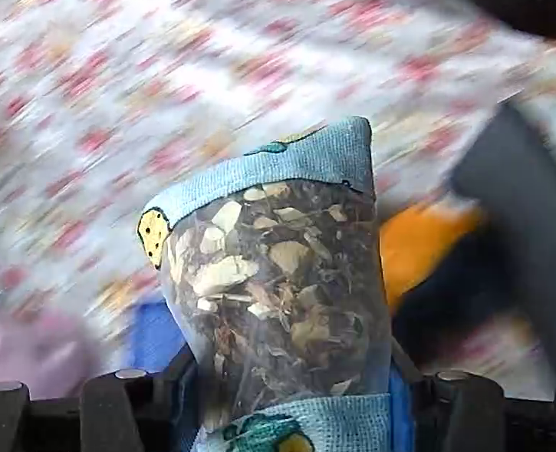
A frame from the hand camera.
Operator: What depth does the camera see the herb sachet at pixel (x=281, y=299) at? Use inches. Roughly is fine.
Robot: Looks like 5 inches.
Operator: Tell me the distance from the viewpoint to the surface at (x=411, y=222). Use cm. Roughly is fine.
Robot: It's 27 centimeters away.
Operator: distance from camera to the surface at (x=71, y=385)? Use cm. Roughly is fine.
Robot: Looks like 29 centimeters.
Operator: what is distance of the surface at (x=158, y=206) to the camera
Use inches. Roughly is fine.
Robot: Close to 6 inches.
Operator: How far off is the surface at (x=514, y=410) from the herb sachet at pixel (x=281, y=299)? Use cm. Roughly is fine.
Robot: I'd say 5 centimeters.
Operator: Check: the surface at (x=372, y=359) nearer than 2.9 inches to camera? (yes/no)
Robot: No
